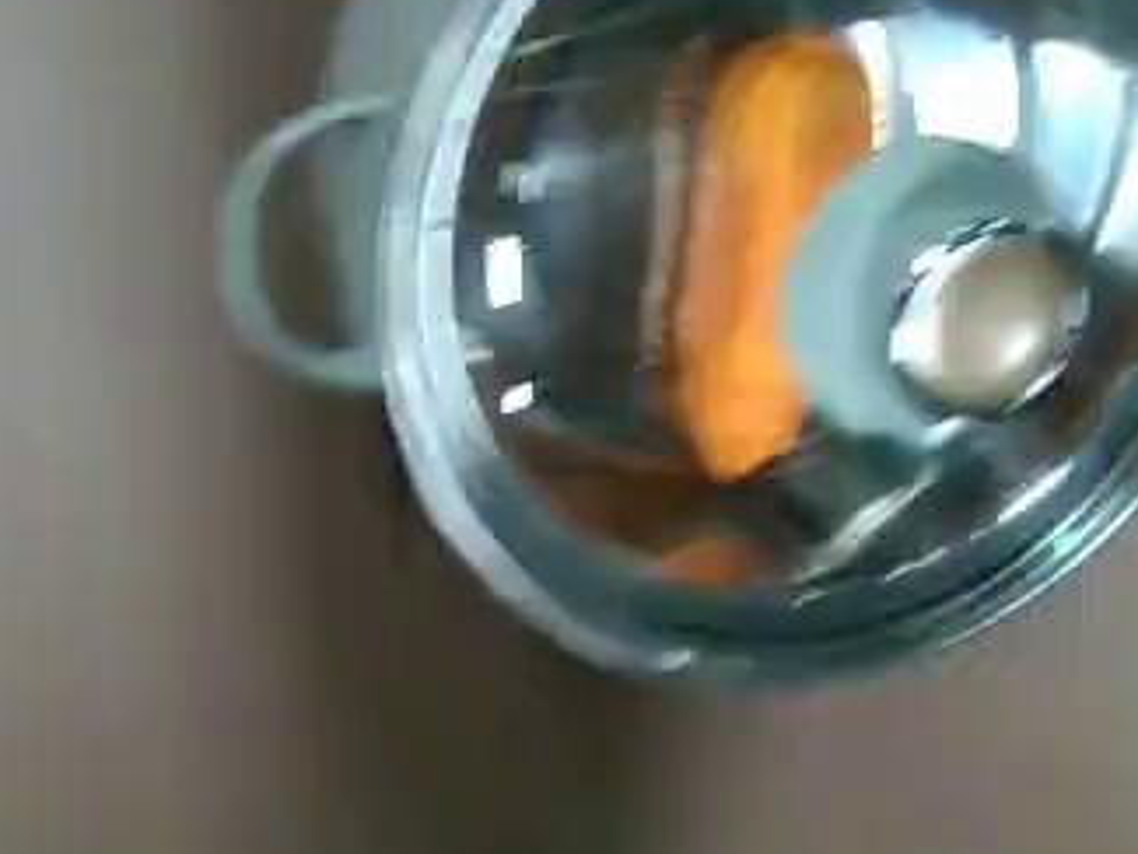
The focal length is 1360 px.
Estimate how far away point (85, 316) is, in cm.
44.5
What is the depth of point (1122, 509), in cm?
40.0
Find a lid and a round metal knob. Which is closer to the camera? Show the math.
Lid: at (698, 190), depth ≈ 40.1 cm
Round metal knob: at (985, 330), depth ≈ 29.4 cm
Compare the depths: 29.4 < 40.1
Closer: round metal knob
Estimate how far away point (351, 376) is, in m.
0.356
